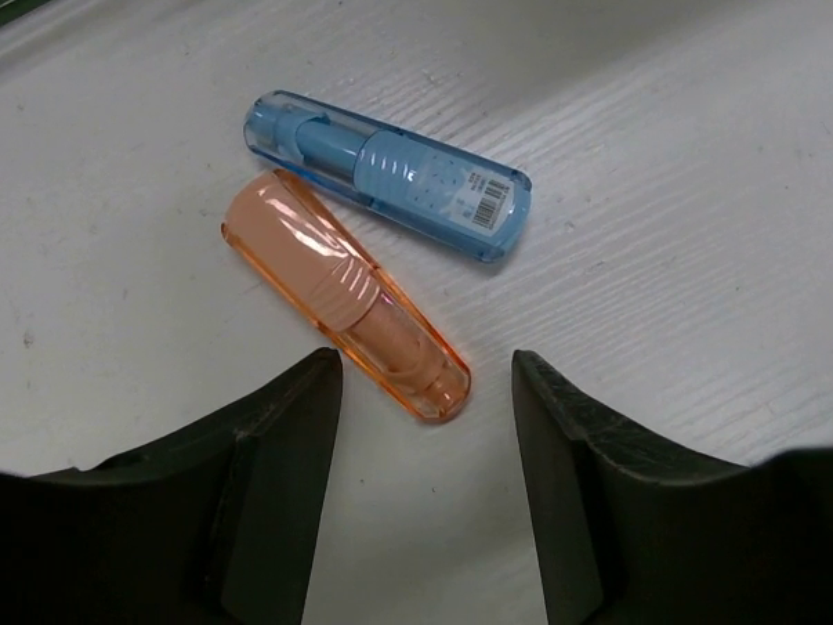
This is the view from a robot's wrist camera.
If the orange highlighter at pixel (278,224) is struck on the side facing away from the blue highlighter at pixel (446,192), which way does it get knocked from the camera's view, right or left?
right
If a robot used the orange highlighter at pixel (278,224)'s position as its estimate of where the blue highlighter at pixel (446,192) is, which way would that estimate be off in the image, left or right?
left
